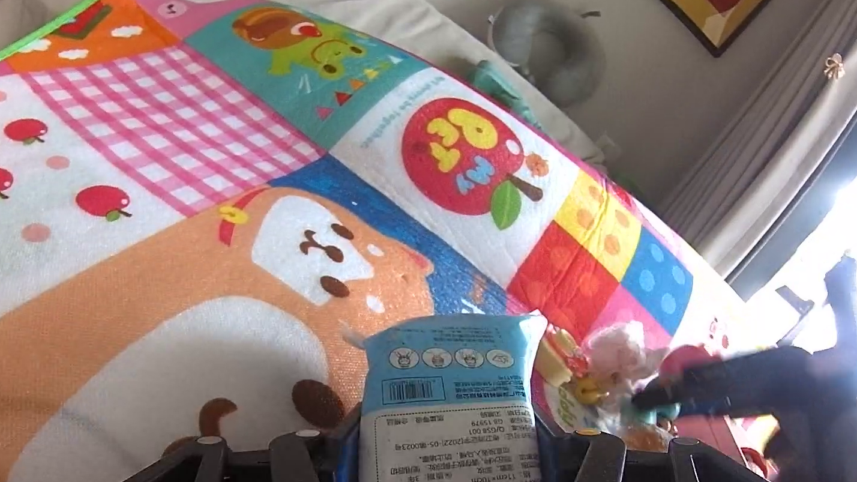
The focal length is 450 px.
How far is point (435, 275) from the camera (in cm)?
31.2
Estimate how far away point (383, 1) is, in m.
0.869
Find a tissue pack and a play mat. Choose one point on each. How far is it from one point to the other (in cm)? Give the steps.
Tissue pack: at (453, 424), depth ≈ 11.0 cm
Play mat: at (204, 148), depth ≈ 25.5 cm
Offset across the image ≈ 21.0 cm
Depth offset = 25.5 - 11.0 = 14.5 cm
Straight-line distance = sqrt(offset across the image^2 + depth offset^2) = sqrt(21.0^2 + 14.5^2) = 25.5 cm
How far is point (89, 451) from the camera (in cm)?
8.6
